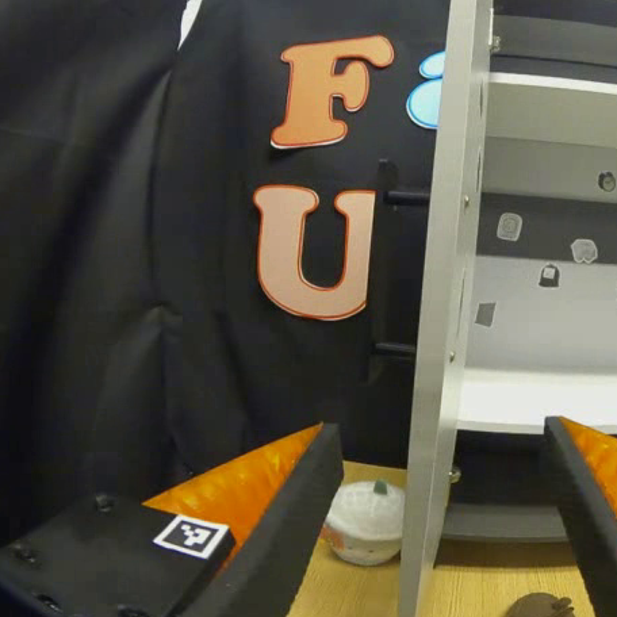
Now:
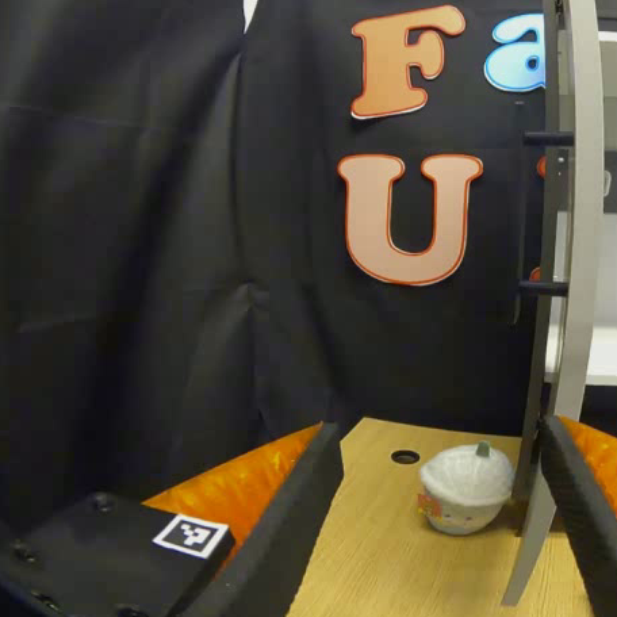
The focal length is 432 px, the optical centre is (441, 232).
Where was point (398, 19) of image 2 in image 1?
[328, 47]
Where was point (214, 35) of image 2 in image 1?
[147, 51]
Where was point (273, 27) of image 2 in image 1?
[207, 47]
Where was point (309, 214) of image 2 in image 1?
[223, 241]
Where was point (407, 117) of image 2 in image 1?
[326, 149]
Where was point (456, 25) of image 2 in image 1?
[385, 56]
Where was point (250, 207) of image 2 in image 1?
[166, 230]
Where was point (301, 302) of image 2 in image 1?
[211, 329]
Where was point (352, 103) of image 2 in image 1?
[273, 131]
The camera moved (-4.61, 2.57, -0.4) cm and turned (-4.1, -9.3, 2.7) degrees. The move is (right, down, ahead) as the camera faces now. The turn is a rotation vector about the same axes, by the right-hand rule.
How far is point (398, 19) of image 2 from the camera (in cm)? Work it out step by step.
Same point in image 1: (328, 47)
Lens distortion: too large to triangulate
Depth by eye ≈ 101.2 cm
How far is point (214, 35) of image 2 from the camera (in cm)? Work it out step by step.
Same point in image 1: (147, 51)
Lens distortion: too large to triangulate
Depth by eye ≈ 100.1 cm
